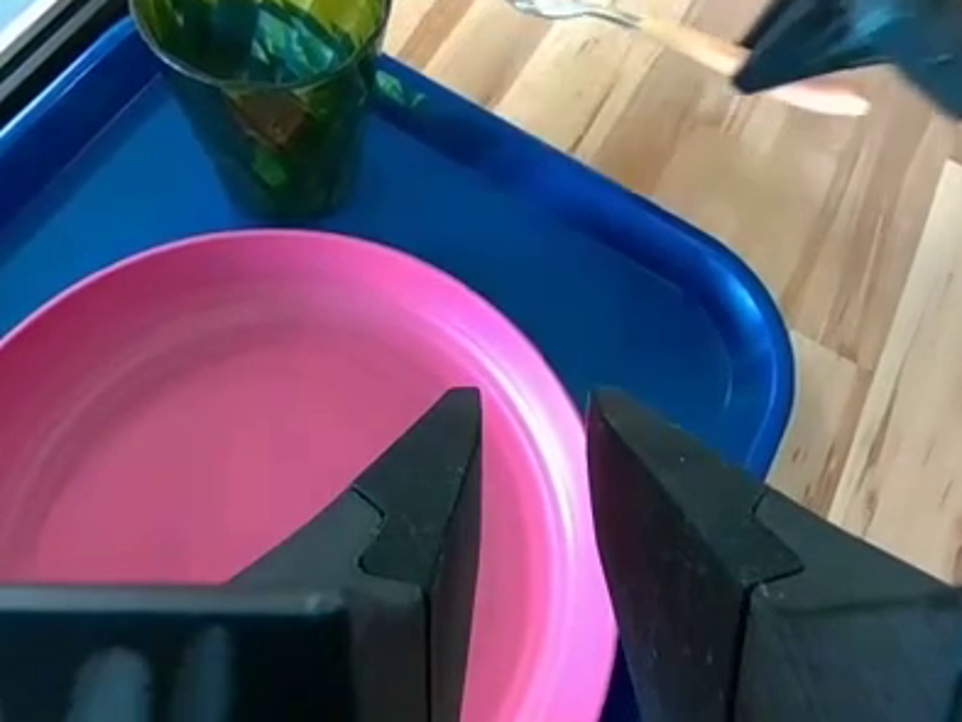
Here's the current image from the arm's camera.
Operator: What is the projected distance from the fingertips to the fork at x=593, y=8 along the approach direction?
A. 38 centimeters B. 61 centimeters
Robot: A.
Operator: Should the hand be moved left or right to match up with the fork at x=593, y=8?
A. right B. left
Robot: A.
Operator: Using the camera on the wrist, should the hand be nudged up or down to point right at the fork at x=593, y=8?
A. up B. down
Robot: A.
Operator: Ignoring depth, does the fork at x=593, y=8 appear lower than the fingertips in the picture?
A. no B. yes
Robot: A.
